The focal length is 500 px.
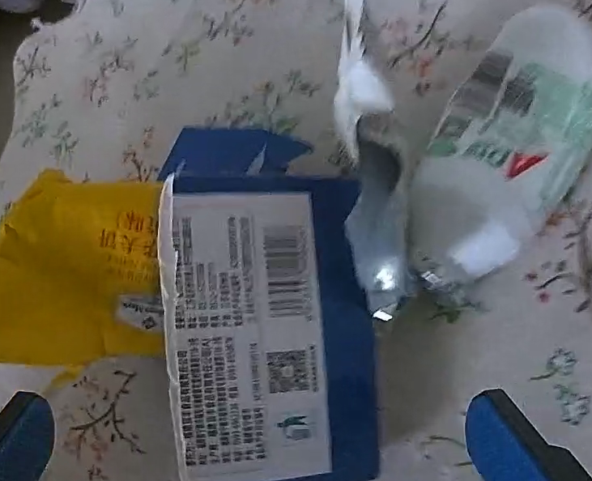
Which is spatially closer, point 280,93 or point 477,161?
point 477,161

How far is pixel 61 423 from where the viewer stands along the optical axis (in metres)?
0.211

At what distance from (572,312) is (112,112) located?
260 mm

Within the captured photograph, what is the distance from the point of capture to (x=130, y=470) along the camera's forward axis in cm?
18.6

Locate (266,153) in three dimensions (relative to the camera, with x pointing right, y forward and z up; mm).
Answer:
(-11, 178, 31)

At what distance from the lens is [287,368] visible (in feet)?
0.420

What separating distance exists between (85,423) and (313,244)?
0.480ft

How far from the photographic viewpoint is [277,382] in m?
0.126

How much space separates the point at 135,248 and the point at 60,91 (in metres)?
0.238

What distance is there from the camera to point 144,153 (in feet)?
0.825

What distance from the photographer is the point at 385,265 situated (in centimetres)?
12.7

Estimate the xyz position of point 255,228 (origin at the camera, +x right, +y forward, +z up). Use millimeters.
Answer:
(-11, 136, 3)

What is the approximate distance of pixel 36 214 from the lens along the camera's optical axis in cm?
14.5

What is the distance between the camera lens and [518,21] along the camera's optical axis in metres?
0.157

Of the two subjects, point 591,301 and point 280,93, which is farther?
point 280,93

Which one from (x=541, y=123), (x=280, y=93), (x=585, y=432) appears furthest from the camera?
(x=280, y=93)

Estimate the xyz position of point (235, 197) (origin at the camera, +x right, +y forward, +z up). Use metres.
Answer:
(-0.017, 0.137, 0.012)

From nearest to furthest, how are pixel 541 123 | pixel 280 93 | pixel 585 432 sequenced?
pixel 585 432, pixel 541 123, pixel 280 93

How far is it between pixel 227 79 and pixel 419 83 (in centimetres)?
10.1

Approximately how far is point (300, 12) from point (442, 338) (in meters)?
0.177

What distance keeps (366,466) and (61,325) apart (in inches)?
3.91

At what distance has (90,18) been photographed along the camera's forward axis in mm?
335
